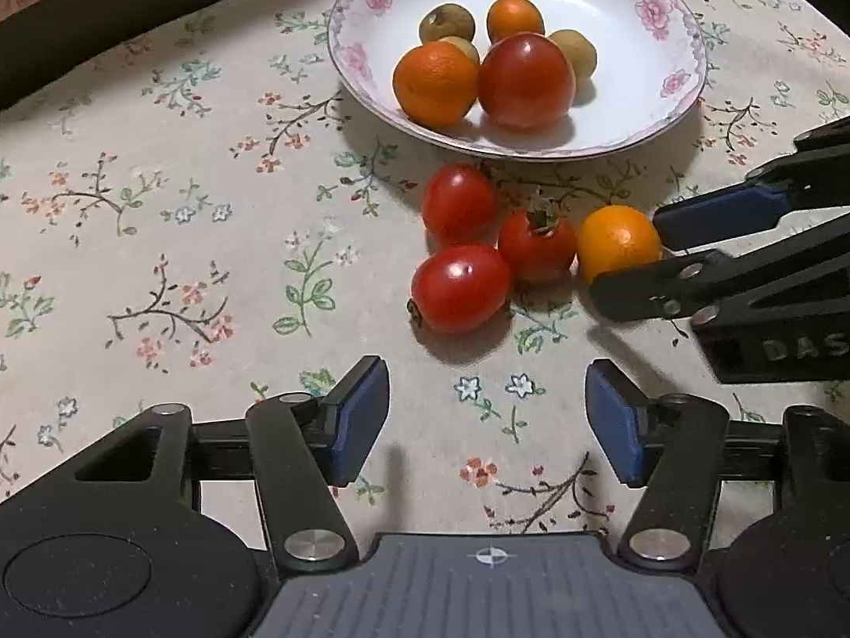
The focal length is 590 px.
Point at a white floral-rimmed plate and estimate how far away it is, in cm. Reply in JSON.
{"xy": [646, 37], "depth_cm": 28.2}
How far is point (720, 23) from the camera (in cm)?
32.0
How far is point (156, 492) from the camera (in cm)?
6.3
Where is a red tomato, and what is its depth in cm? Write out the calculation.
Pixel: (459, 288)
Endpoints: (418, 313), (504, 261)
Apparent size = √((504 − 418)² + (313 − 261)²) = 100 px
Actual size ≈ 3.4 cm
Depth = focal length × actual size / apparent size = 590 × 3.4 / 100 = 20.1 cm
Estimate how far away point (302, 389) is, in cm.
18.7
